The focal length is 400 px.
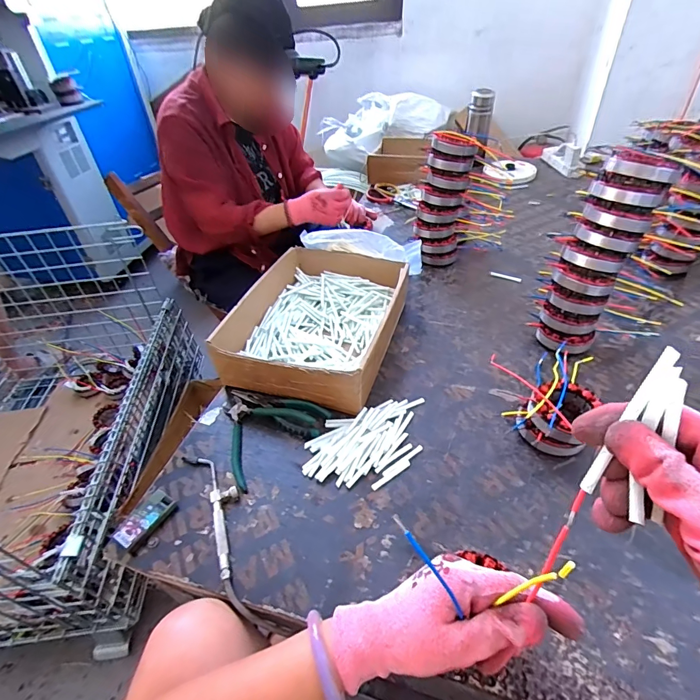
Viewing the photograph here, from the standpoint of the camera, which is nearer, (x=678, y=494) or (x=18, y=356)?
(x=678, y=494)

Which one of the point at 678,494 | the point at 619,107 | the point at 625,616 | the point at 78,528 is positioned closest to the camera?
the point at 678,494

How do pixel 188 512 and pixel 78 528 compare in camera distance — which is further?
pixel 78 528

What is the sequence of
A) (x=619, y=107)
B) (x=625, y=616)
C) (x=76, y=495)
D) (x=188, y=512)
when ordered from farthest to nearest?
(x=619, y=107), (x=76, y=495), (x=188, y=512), (x=625, y=616)

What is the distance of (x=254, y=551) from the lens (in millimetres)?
442

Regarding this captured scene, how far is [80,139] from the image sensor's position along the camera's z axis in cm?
156.6

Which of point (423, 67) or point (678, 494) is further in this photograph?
point (423, 67)

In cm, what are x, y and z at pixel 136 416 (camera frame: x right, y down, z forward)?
(-49.5, 15.5, 92.0)

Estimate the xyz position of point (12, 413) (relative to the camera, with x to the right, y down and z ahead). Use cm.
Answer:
(-111.9, 21.0, 131.4)

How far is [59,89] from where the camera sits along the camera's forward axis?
140.5 cm

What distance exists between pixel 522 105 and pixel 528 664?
6.545 ft

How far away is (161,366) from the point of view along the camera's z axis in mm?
1119

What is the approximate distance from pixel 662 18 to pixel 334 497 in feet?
4.985

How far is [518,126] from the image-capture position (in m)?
1.761

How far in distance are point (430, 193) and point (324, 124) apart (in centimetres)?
94.9

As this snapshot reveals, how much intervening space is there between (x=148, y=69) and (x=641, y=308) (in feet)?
7.701

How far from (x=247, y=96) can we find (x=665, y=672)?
3.850ft

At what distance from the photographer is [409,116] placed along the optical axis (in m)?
1.374

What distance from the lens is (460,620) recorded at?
10.31 inches

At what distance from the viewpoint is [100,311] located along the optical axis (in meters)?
1.202

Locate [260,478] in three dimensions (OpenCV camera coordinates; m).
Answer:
(-0.115, 0.167, 0.513)

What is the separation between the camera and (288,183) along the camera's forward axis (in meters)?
1.130

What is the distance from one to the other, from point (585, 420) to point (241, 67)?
1.015 meters
